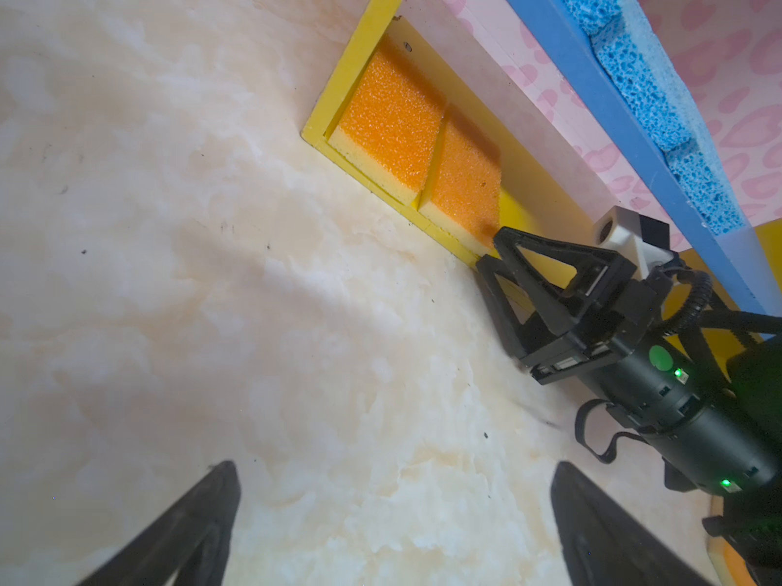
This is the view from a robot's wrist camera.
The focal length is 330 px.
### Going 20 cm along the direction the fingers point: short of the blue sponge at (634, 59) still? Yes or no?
no

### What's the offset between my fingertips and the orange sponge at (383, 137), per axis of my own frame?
0.3 cm to the left; 7.6 cm up; 18.2 cm forward

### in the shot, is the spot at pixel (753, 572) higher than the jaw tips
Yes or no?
no

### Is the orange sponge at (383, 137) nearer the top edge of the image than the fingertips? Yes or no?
yes

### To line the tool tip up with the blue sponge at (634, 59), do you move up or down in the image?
up

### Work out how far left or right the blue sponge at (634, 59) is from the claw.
11.5 cm to the right

